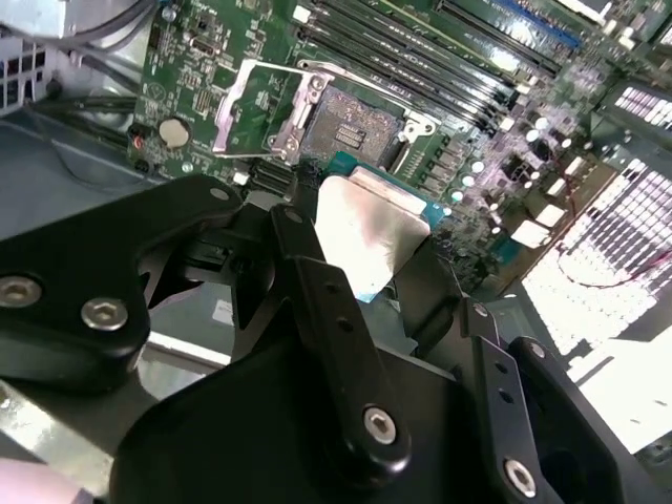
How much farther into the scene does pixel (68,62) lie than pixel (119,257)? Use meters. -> 0.21
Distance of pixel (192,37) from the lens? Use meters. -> 0.25
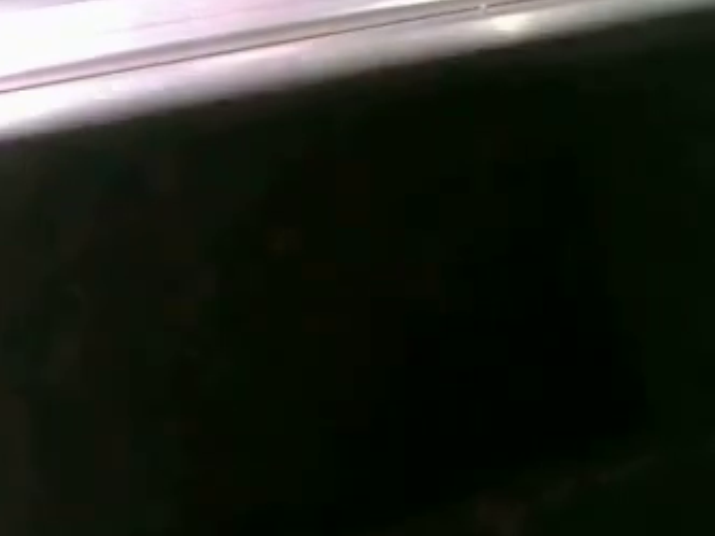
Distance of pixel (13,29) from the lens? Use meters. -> 0.19
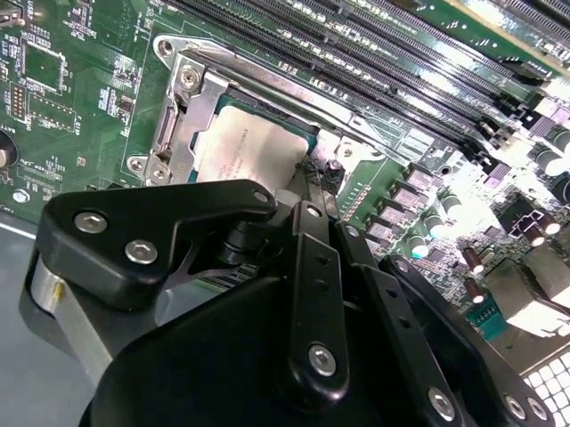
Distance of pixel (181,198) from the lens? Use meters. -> 0.09
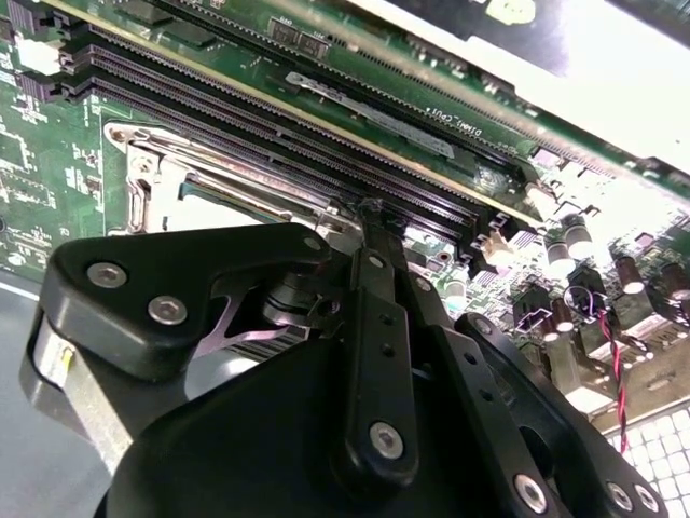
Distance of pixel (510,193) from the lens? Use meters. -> 0.11
